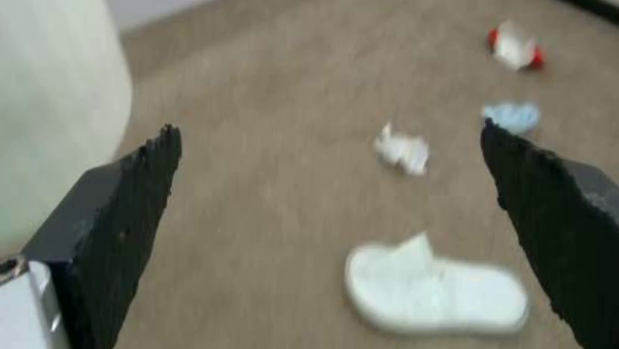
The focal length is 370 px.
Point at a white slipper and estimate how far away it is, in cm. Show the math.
Position in the image: (407, 290)
Edge pixels: (345, 283), (520, 283)
Size in pixels = 520 - 345 = 175 px
True size ≈ 26.5 cm
Depth = focal length × true size / size in pixels = 370 × 26.5 / 175 = 56.0 cm
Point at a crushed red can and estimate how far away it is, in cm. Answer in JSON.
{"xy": [514, 46], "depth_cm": 101.3}
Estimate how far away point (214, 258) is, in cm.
56.2
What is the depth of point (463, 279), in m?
0.554
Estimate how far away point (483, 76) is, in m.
0.965
